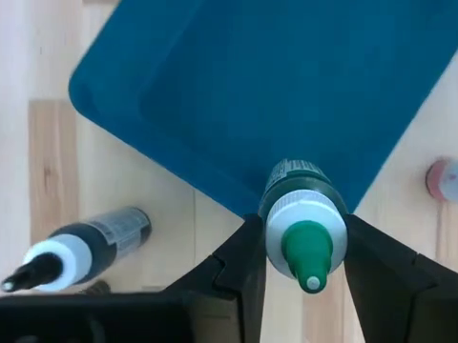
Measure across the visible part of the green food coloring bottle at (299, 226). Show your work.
True size ≈ 2.4 cm
Endpoints: (266, 226), (345, 226)
Size in the image = 345 - 266 = 79 px
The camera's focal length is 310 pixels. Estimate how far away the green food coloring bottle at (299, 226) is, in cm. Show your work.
Depth = focal length × true size / size in the image = 310 × 2.4 / 79 = 9.4 cm
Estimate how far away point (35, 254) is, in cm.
15.3
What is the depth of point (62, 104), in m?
0.247
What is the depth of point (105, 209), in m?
0.251
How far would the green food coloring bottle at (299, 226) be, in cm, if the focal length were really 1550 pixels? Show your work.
Depth = focal length × true size / size in the image = 1550 × 2.4 / 79 = 47.1 cm
